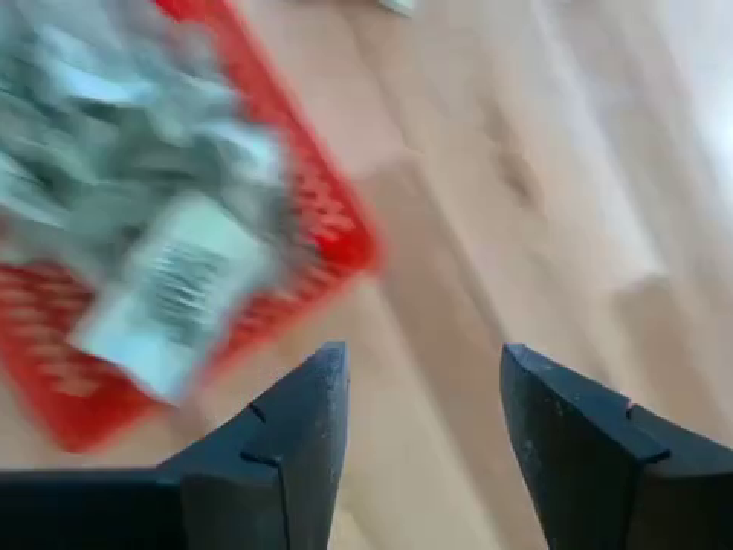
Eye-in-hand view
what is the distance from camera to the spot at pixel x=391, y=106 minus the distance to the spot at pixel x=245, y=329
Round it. Roughly 5 cm
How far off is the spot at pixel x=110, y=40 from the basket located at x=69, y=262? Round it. Roughly 8 cm
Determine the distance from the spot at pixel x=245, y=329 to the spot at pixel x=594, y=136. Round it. Roughly 18 cm
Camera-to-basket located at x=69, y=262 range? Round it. Roughly 17 cm
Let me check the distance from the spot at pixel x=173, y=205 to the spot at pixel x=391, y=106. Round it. Roughly 11 cm
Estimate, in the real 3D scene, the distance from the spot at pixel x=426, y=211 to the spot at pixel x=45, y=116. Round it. Roughly 14 cm
